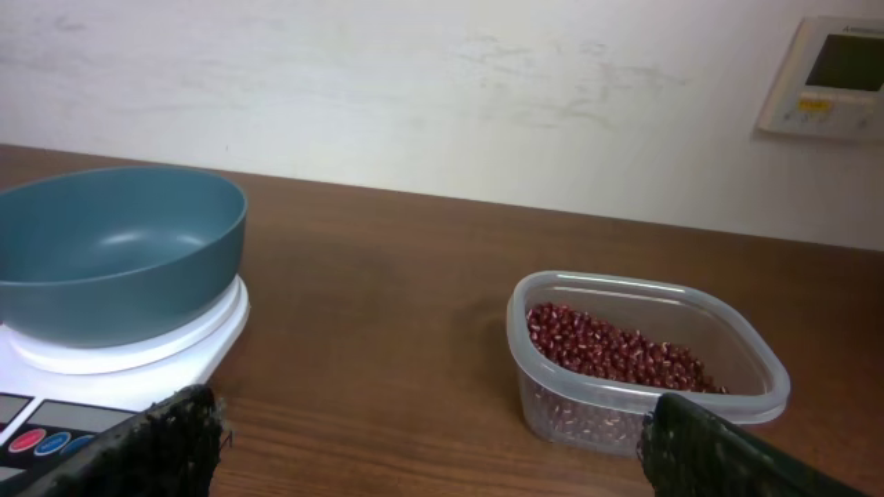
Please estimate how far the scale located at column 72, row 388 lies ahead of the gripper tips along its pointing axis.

135 millimetres.

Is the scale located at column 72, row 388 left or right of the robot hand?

Left.

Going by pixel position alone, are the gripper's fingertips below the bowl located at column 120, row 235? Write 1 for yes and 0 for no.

1.

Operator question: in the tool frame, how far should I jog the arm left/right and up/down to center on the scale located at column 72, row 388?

Left by 222 millimetres and down by 118 millimetres.

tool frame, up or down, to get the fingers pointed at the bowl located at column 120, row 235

Down.

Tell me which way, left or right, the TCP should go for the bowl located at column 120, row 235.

Left.

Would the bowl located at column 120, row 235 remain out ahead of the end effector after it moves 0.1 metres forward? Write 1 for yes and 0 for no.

1

